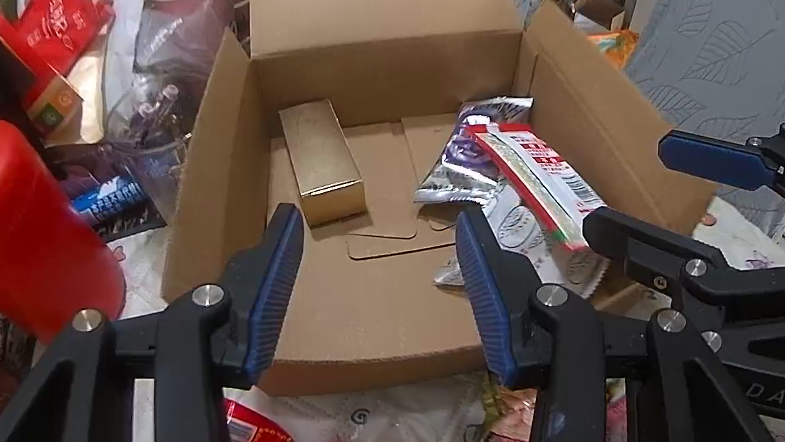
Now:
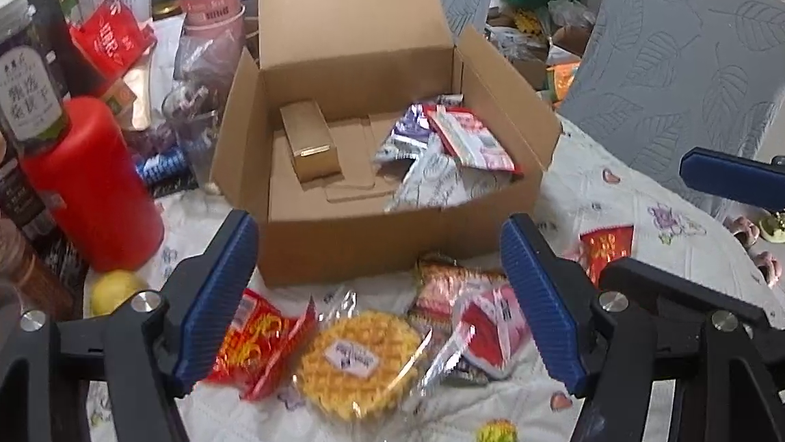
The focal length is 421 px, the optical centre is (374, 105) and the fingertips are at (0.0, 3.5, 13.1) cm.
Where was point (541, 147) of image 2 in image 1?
[674, 212]
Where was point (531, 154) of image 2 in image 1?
[656, 218]
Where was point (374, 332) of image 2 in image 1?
out of view
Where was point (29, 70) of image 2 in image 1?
out of view
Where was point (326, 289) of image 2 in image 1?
[354, 401]
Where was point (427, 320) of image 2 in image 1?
out of view
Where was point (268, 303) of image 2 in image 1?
[274, 427]
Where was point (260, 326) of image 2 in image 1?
out of view
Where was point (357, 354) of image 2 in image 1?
out of view
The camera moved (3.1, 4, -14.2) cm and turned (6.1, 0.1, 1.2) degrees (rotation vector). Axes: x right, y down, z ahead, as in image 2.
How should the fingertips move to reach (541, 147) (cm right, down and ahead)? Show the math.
In image 1: (674, 212)
Lens distortion: too large to triangulate
Depth ≈ 31.2 cm
Right of the camera ≈ 13.1 cm
Down from the camera ≈ 3.3 cm
Offset = (right, down, depth) - fingertips = (13.1, 3.3, 31.2) - (0.0, 3.5, 13.1) = (13.1, -0.2, 18.1) cm
Between the fingers? no
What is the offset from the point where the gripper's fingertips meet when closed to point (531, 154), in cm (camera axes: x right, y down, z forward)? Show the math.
In image 1: (656, 218)
Lens distortion: too large to triangulate
Depth ≈ 32.5 cm
Right of the camera ≈ 12.8 cm
Down from the camera ≈ 4.0 cm
Offset = (right, down, depth) - fingertips = (12.8, 4.0, 32.5) - (0.0, 3.5, 13.1) = (12.8, 0.5, 19.4) cm
Between the fingers? no
